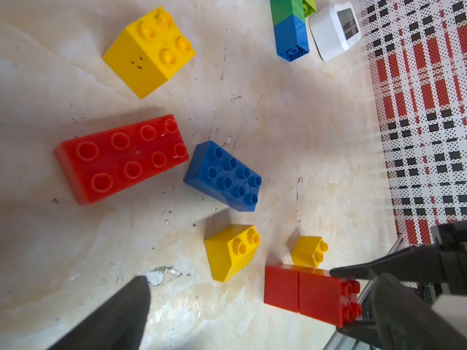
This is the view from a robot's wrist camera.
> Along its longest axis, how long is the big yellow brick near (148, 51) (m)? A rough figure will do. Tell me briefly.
Somewhere around 0.05 m.
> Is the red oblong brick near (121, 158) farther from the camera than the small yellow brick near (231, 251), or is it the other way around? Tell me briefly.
The small yellow brick is the more distant one.
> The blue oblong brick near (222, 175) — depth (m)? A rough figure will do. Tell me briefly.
It's roughly 0.18 m from the lens.
